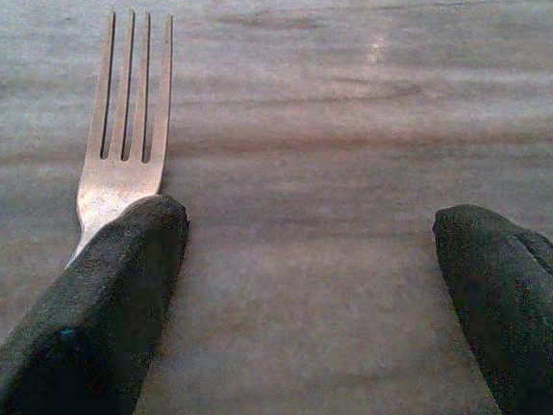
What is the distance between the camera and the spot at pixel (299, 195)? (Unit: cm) 10.9 centimeters
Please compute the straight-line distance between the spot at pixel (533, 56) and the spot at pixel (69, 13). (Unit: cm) 18.9 centimeters
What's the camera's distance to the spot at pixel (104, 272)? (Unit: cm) 6.4 centimeters
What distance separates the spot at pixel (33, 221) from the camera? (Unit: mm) 99 millimeters
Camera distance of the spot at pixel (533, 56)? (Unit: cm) 15.4 centimeters
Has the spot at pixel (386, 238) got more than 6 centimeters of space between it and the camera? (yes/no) yes
